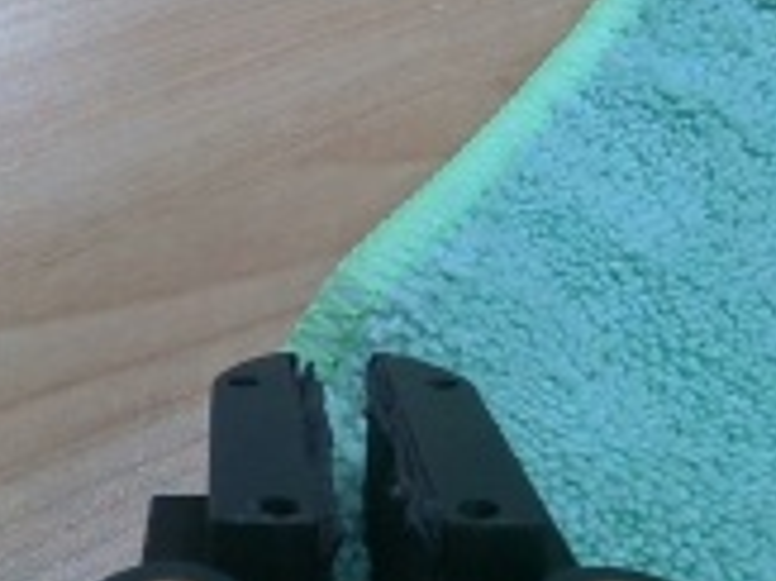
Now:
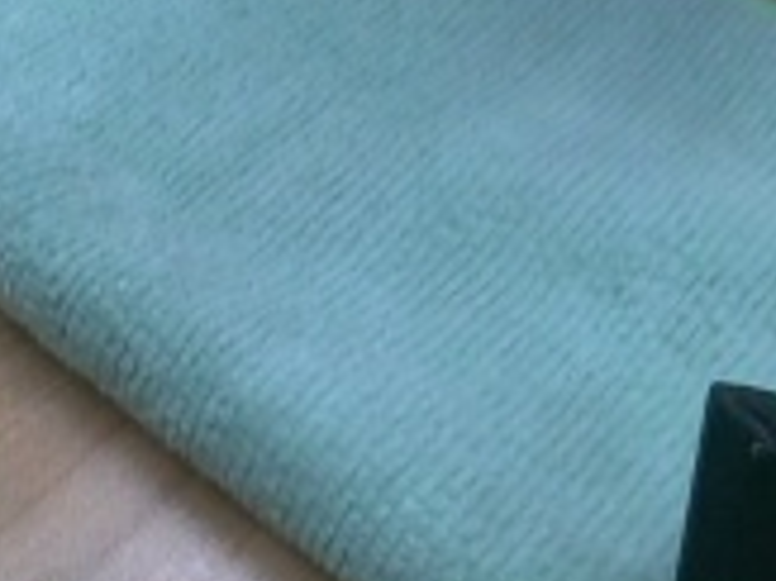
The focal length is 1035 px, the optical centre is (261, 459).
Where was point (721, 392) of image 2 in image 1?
on the gripper
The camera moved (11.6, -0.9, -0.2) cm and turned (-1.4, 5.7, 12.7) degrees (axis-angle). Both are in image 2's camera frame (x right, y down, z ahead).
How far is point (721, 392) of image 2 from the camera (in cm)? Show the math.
Match in image 1: it moves with the camera, so can't triangulate
Depth ≈ 9.7 cm
